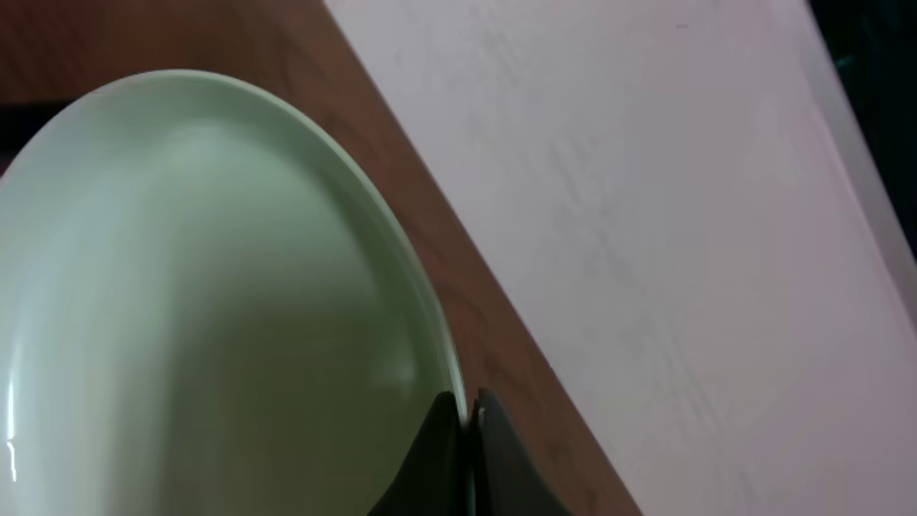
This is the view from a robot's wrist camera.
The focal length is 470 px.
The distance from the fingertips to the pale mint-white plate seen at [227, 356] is 3 in.
